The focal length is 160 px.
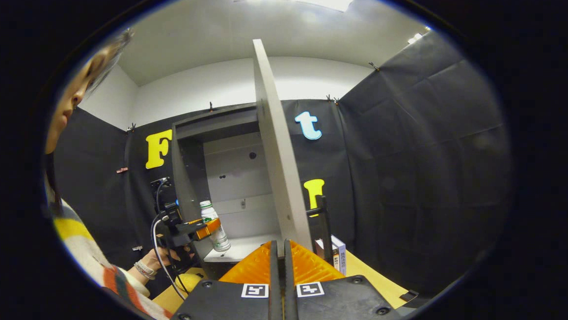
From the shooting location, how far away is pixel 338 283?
0.169 ft

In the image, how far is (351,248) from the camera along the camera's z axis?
1.058 metres

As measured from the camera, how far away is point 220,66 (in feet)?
4.989

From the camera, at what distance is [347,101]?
4.129 feet

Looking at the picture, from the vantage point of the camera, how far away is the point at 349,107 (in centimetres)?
125.1

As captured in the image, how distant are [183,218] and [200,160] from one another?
39.3 centimetres

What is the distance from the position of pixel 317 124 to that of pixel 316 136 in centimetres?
14.7

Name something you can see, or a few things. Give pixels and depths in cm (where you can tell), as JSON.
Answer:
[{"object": "small box", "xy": [338, 255], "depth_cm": 56.1}, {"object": "wooden table", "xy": [374, 279]}, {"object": "bottle", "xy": [216, 233]}, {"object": "black upright stand", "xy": [323, 220]}, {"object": "door", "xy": [276, 152]}, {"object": "shelf", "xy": [241, 247], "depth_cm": 57.8}]

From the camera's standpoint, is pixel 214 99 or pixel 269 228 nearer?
pixel 269 228

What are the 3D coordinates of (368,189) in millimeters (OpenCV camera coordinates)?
(633, 238, 1041)

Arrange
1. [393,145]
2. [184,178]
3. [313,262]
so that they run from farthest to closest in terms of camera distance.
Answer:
[393,145] > [184,178] > [313,262]

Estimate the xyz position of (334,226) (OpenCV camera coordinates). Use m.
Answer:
(0.407, 0.595, 1.111)

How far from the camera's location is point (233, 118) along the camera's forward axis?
0.619 meters

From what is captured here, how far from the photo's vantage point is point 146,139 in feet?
3.243

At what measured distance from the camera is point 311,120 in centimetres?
136.6

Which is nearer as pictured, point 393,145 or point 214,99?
point 393,145

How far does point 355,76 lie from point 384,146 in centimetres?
158.8

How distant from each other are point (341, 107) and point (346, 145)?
0.420 m
